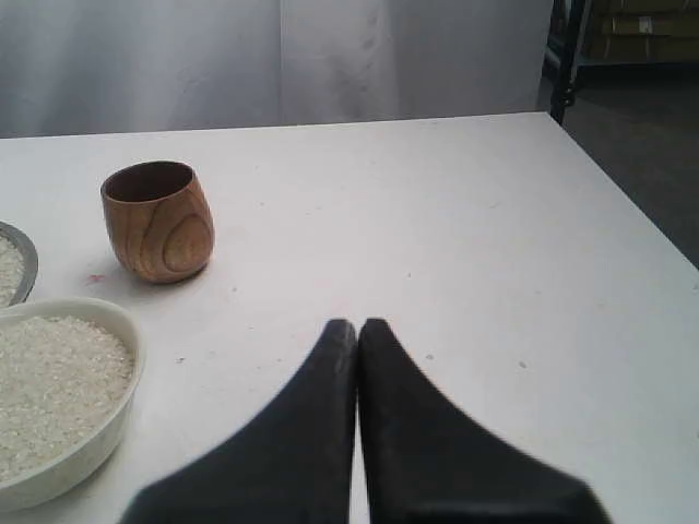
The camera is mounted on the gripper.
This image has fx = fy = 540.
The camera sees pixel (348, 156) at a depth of 61 centimeters.
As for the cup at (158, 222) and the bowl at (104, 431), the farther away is the cup.
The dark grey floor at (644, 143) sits 258 centimeters from the camera.
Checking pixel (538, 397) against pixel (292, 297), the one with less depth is pixel (538, 397).
